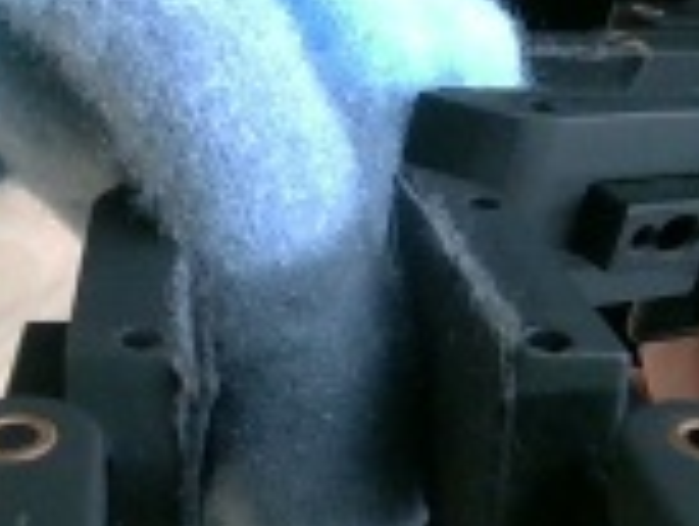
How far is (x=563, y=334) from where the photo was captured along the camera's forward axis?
0.246 feet

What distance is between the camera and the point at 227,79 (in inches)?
3.49

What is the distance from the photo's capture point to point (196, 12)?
89 mm

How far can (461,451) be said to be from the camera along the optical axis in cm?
8.2

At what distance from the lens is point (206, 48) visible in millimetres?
88

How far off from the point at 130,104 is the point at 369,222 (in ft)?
0.077

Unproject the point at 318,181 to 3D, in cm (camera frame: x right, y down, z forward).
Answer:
(-0.3, -0.7, 9.3)

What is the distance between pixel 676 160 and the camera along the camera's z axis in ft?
0.364

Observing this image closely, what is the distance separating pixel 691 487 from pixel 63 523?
0.034 metres

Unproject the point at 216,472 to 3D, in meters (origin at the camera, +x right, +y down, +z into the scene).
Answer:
(-0.011, 0.017, 0.089)

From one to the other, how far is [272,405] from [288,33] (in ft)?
0.105

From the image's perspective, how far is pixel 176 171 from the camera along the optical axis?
87 mm

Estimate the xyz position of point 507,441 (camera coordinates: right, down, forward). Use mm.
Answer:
(10, 11, 74)

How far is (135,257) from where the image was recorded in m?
0.084

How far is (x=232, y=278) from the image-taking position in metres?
0.089

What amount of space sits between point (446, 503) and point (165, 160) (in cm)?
3.4

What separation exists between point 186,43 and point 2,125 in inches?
0.71
